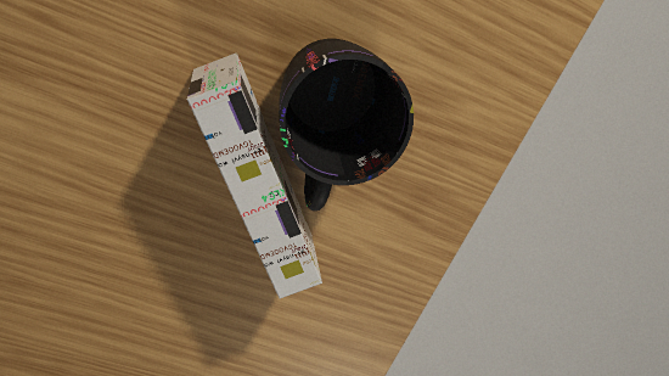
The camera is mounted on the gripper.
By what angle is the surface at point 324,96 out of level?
Approximately 0 degrees
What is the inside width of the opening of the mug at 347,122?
Approximately 7.2 centimeters
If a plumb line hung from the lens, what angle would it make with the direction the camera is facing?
Approximately 24 degrees
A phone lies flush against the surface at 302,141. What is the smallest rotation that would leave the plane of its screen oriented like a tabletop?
Approximately 85 degrees
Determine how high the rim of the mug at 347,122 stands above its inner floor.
Approximately 7.6 centimeters
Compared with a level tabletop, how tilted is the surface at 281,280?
Approximately 0 degrees
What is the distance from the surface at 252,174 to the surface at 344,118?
Approximately 9.6 centimeters
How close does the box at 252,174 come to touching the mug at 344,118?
Approximately 0.8 centimeters
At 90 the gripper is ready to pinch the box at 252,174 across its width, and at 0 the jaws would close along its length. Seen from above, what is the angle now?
Approximately 70 degrees
